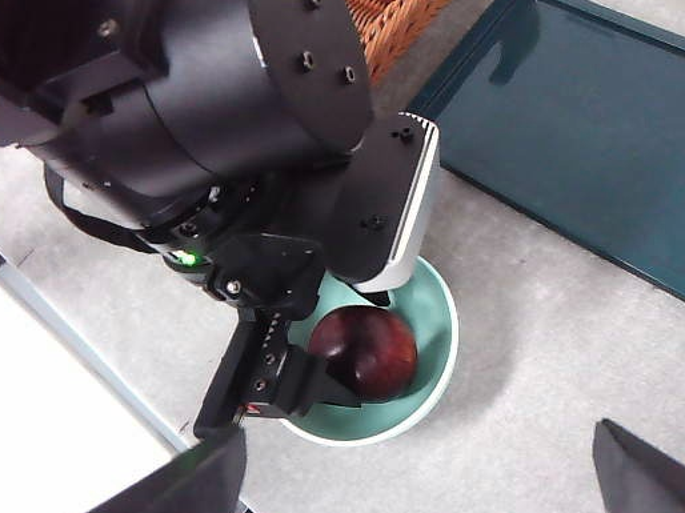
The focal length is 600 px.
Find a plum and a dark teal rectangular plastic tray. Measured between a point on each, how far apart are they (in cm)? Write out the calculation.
Plum: at (363, 353), depth: about 32.9 cm
Dark teal rectangular plastic tray: at (641, 139), depth: about 39.3 cm
Difference across the image: about 22.1 cm
Depth difference = 39.3 - 32.9 = 6.4 cm
Distance = sqrt(difference across the image^2 + depth difference^2) = sqrt(22.1^2 + 6.4^2) = 23.0 cm
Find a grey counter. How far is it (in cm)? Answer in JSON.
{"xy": [541, 365], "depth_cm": 36.0}
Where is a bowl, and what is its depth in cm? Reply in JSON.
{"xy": [437, 328], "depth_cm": 36.5}
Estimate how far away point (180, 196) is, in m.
0.19
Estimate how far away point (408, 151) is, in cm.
20.9
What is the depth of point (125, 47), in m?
0.14
